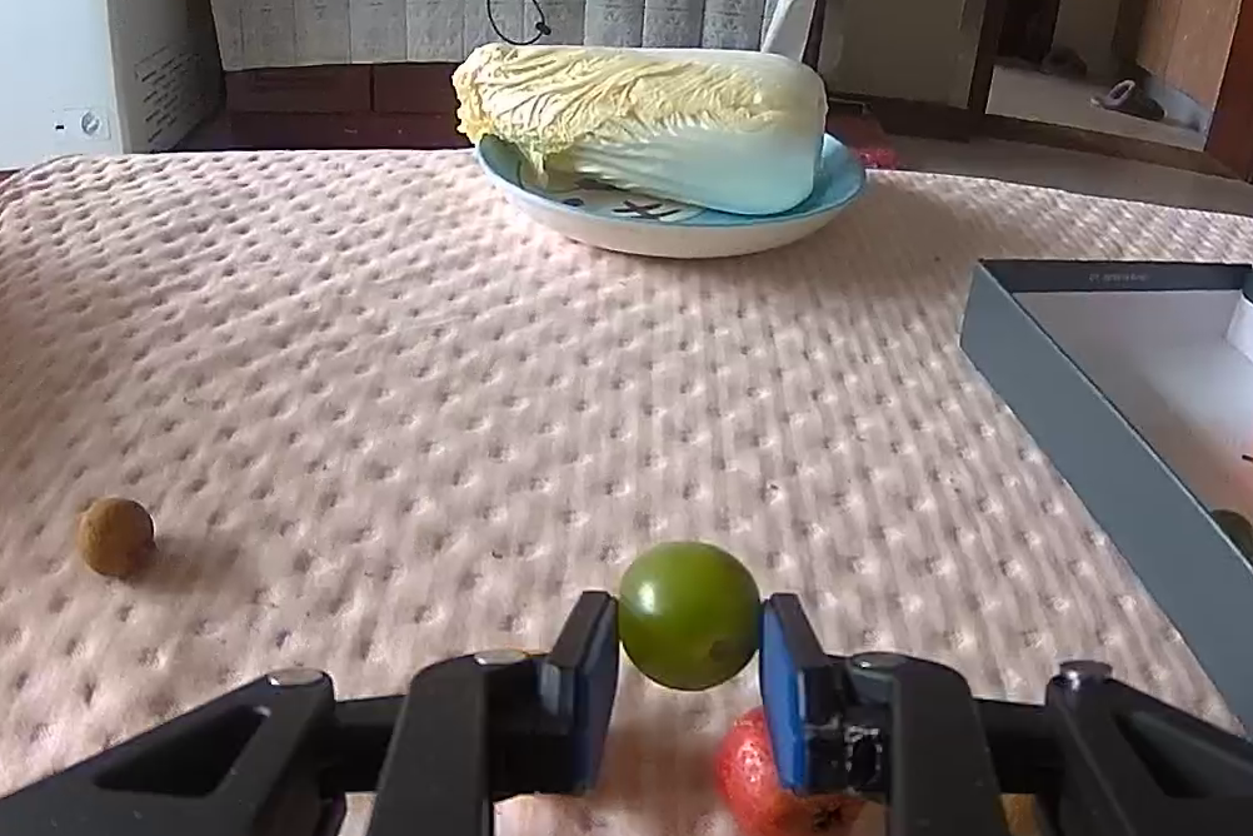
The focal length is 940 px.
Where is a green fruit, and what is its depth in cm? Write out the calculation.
Pixel: (688, 631)
Endpoints: (689, 541), (689, 692)
Apparent span = 692 - 541 = 151 px
True span ≈ 2.6 cm
Distance = focal length · true span / apparent span = 940 · 2.6 / 151 = 16.2 cm
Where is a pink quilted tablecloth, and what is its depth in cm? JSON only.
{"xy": [394, 389], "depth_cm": 34.0}
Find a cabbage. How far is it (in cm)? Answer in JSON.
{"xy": [644, 120], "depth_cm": 44.7}
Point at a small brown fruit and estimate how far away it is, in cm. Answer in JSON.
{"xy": [115, 537], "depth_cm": 23.7}
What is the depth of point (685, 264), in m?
0.443
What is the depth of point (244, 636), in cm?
23.5
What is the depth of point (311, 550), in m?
0.266
